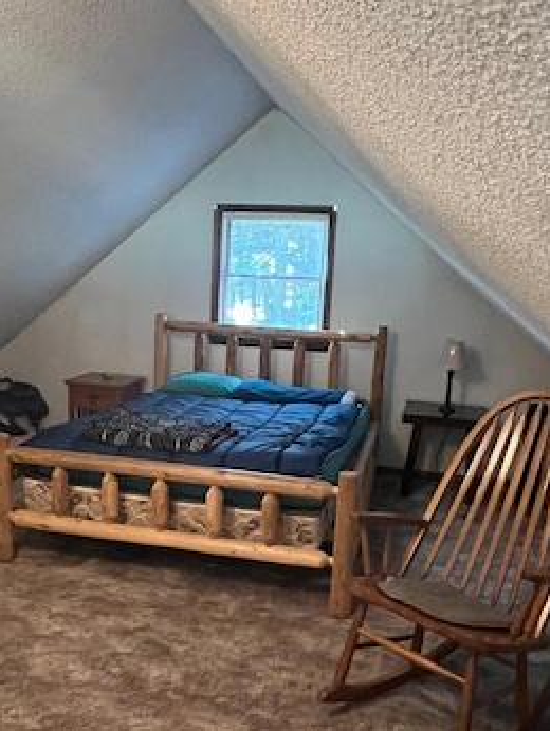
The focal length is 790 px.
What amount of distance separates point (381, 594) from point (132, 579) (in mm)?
1437

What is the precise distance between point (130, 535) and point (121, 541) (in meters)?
0.24

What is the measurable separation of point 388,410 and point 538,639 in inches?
130

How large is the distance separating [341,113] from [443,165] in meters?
0.60

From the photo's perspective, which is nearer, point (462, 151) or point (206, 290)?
point (462, 151)

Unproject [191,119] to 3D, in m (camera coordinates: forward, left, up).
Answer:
(4.67, 0.49, 1.40)

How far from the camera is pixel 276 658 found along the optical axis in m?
2.80

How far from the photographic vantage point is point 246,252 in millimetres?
5694

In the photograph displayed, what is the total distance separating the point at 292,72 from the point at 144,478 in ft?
6.36

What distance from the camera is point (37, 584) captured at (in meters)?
3.34

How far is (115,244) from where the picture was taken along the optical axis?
579 cm

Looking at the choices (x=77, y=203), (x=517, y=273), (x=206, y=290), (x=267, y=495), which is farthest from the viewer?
(x=206, y=290)

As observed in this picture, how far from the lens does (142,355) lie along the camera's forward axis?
5.93 m

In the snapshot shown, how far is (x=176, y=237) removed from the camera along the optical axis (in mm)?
5744

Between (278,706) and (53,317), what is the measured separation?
4.16 meters

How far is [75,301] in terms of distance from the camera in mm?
5950

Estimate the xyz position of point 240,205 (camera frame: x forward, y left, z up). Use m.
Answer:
(5.61, 0.26, 1.09)

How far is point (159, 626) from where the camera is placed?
3.01m

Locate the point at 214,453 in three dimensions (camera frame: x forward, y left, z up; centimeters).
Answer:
(352, 28, -41)

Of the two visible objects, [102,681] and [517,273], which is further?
[102,681]

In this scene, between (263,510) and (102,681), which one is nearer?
(102,681)

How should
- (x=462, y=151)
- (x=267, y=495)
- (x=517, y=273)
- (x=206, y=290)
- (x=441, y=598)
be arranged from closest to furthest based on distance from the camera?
1. (x=462, y=151)
2. (x=517, y=273)
3. (x=441, y=598)
4. (x=267, y=495)
5. (x=206, y=290)

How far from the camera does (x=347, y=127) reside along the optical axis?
2.20m
